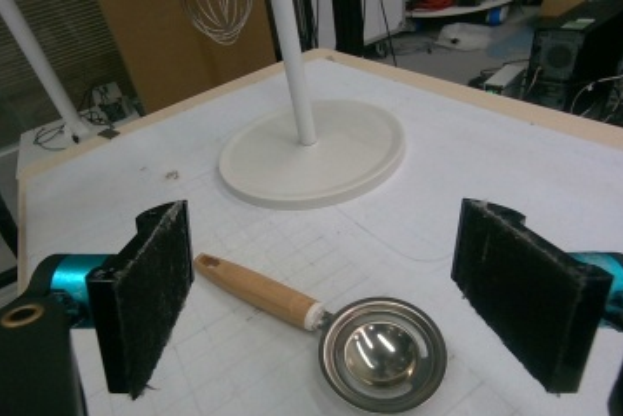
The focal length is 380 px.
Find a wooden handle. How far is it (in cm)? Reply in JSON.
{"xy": [258, 291], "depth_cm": 26.4}
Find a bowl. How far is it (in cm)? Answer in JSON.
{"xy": [371, 347], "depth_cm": 22.3}
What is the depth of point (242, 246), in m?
0.330
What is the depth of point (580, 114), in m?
1.400
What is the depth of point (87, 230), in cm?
39.7
